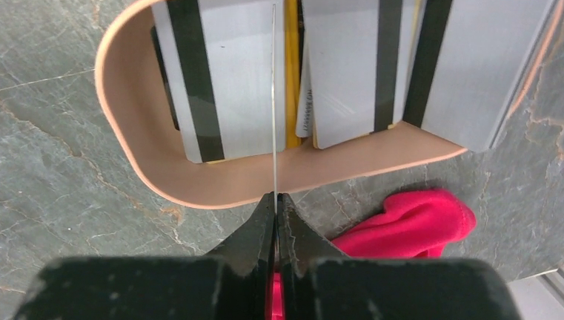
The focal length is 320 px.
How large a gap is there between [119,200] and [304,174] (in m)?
0.120

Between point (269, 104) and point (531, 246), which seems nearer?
point (269, 104)

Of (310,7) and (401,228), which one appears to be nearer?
(310,7)

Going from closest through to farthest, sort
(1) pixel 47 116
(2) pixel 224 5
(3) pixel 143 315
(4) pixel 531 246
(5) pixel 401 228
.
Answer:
(3) pixel 143 315 → (2) pixel 224 5 → (1) pixel 47 116 → (5) pixel 401 228 → (4) pixel 531 246

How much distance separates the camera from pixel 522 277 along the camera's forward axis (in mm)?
422

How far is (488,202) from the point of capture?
292 mm

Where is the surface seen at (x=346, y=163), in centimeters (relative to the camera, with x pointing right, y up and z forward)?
(3.5, -0.2, 17.6)

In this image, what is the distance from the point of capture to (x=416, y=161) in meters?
0.173

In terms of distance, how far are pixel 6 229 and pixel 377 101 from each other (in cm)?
23.7

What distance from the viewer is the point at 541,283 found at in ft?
1.448

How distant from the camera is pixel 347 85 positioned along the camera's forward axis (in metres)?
0.163

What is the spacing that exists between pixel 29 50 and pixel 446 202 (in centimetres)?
27.3

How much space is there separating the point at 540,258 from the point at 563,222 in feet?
0.238

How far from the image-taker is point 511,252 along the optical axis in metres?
0.366

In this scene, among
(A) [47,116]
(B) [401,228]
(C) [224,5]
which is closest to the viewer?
(C) [224,5]

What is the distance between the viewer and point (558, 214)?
33.4cm

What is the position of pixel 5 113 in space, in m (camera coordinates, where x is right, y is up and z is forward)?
(-0.135, 0.023, 0.154)

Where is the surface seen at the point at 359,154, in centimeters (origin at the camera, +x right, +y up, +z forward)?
(4.4, 0.3, 18.1)

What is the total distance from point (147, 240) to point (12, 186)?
0.086 meters

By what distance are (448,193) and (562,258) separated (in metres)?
0.295

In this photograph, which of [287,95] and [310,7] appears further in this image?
[287,95]

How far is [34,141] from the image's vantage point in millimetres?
166

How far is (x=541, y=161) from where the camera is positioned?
27.1 centimetres
